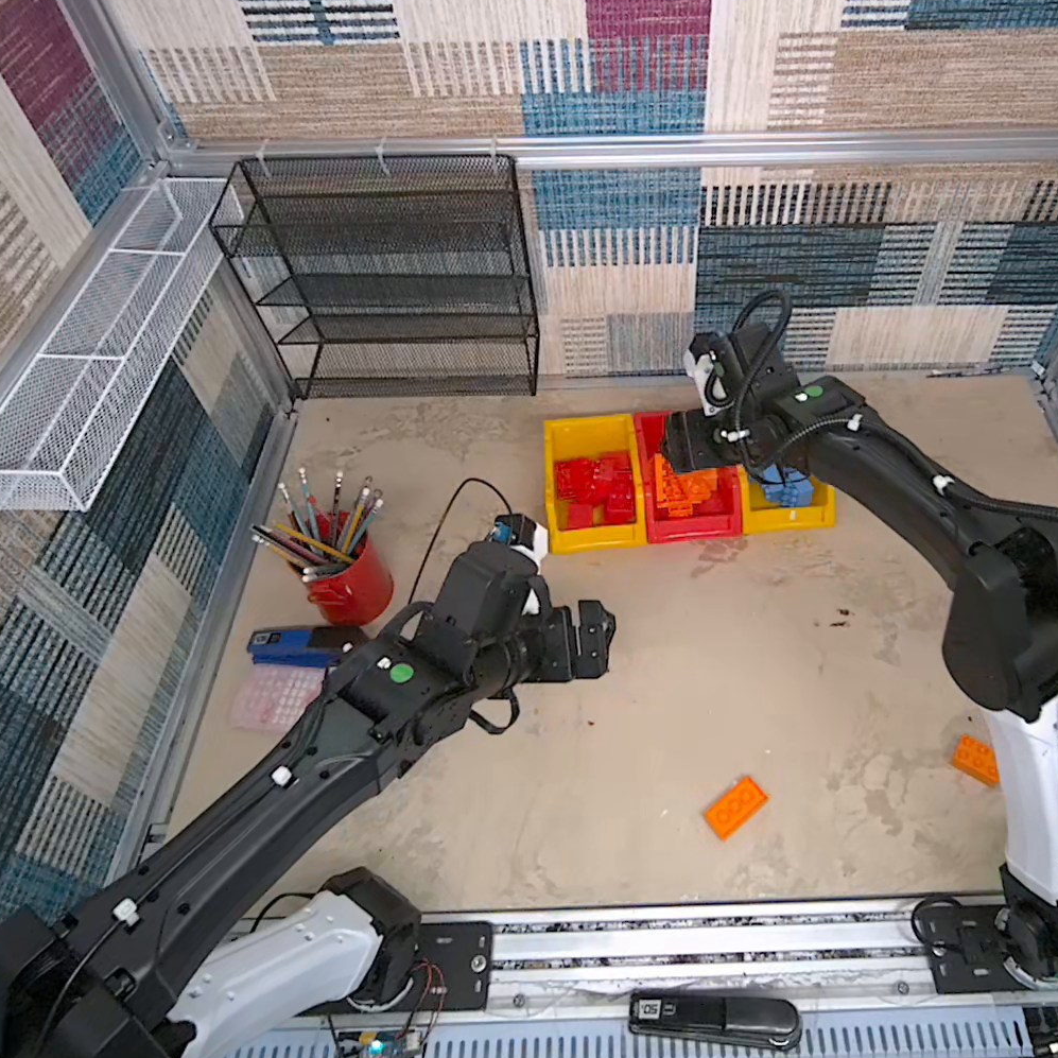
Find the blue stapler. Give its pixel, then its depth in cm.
(282, 647), 92.4 cm
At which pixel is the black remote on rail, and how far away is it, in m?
(679, 1017), 0.688 m
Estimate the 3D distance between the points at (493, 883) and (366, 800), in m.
0.349
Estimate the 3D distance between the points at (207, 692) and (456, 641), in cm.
53.3
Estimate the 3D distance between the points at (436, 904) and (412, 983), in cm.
7.4
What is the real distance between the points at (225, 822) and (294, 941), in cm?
18.6
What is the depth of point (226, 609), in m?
1.029
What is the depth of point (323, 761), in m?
0.495
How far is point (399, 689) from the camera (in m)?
0.539
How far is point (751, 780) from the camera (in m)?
0.853
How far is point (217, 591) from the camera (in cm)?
107.0
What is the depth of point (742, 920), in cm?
78.6
